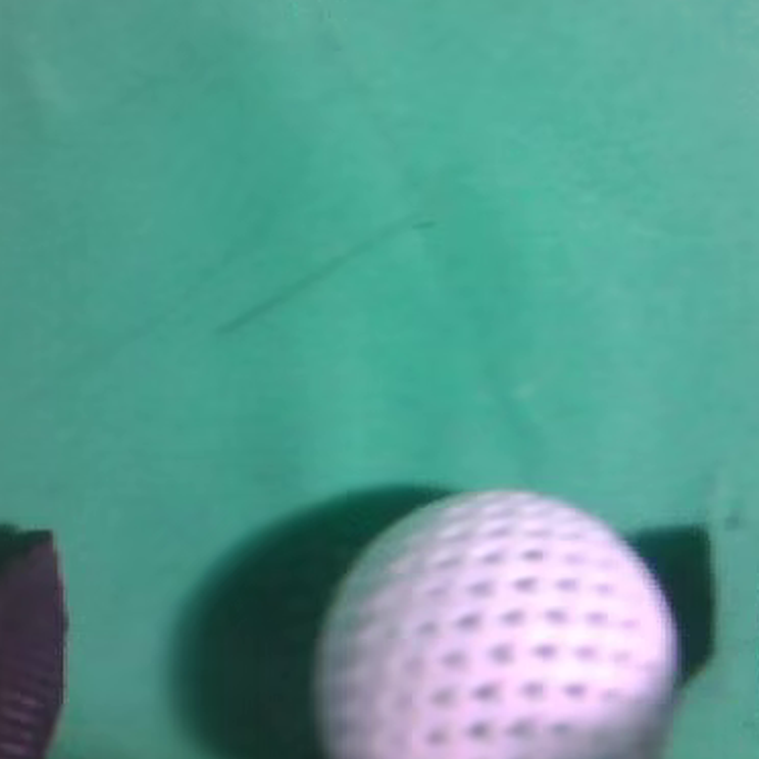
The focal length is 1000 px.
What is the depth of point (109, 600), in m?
0.136
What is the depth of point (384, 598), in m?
0.106
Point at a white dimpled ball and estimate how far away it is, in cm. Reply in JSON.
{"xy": [500, 651], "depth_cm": 10.0}
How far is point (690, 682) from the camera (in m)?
0.140
